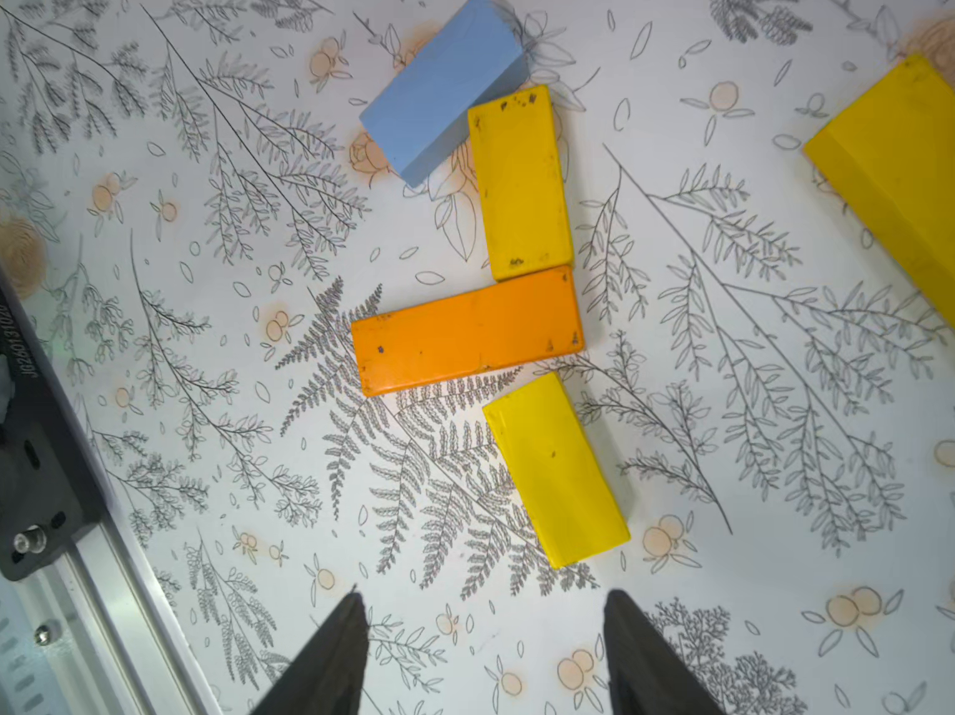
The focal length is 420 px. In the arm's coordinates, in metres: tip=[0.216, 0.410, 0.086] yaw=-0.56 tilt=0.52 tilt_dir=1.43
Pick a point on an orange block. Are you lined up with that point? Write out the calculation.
Orange block: at (508, 324)
Spot straight below the gripper: (522, 515)
Error right in the picture ≈ -0.003 m
Error up in the picture ≈ 0.069 m
Picture right, in the arm's axes = (cos(yaw), sin(yaw)) = (cos(-0.56), sin(-0.56)) = (0.847, -0.531)
Picture up, in the arm's axes = (-sin(yaw), cos(yaw)) = (0.531, 0.847)
Move = error right × picture right + error up × picture up = -0.003 × (0.847, -0.531) + 0.069 × (0.531, 0.847) = (0.034, 0.060) m
New position = tip + move = (0.216, 0.410) + (0.034, 0.060) = (0.250, 0.470) m
Length of the move = √(0.034² + 0.060²) = 0.069 m
Lined up (within 0.02 m)? 0.069 ≥ 0.02, so no
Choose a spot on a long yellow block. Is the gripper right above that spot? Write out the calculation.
Long yellow block: at (513, 134)
Spot straight below the gripper: (522, 515)
Error right in the picture ≈ -0.002 m
Error up in the picture ≈ 0.131 m
Picture right, in the arm's axes = (cos(yaw), sin(yaw)) = (cos(-0.56), sin(-0.56)) = (0.847, -0.531)
Picture up, in the arm's axes = (-sin(yaw), cos(yaw)) = (0.531, 0.847)
Move = error right × picture right + error up × picture up = -0.002 × (0.847, -0.531) + 0.131 × (0.531, 0.847) = (0.068, 0.112) m
New position = tip + move = (0.216, 0.410) + (0.068, 0.112) = (0.284, 0.522) m
Length of the move = √(0.068² + 0.112²) = 0.131 m
Lined up (within 0.02 m)? 0.131 ≥ 0.02, so no
